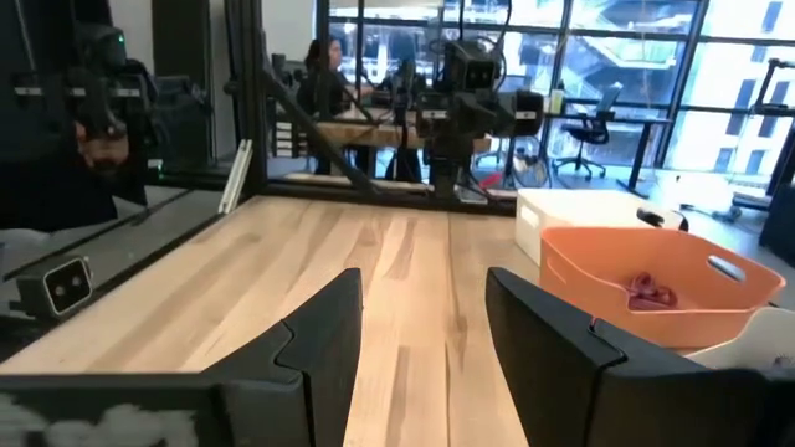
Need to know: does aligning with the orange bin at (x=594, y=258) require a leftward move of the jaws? no
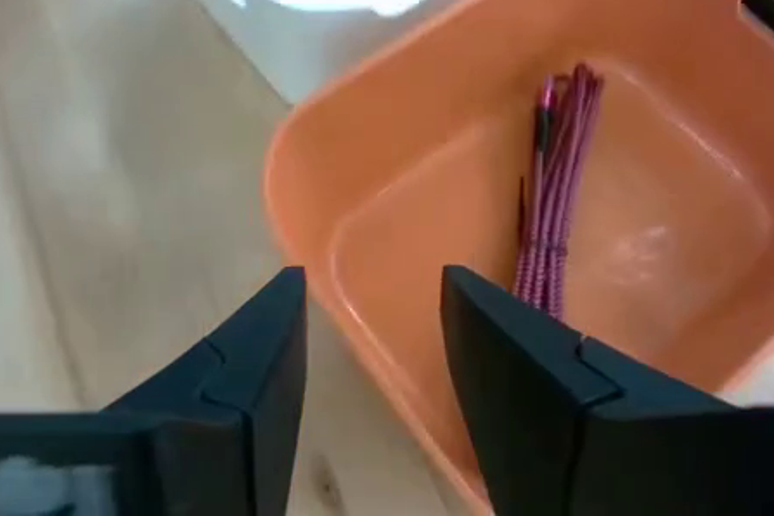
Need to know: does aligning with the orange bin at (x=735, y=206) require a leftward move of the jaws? no
